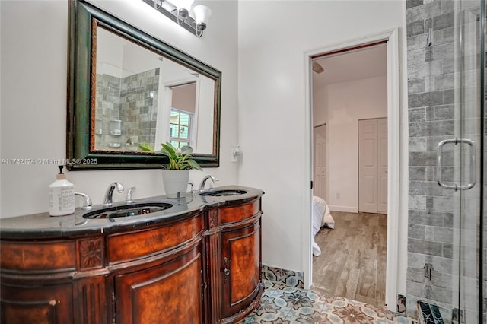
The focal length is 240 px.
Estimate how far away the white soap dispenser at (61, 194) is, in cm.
108.6
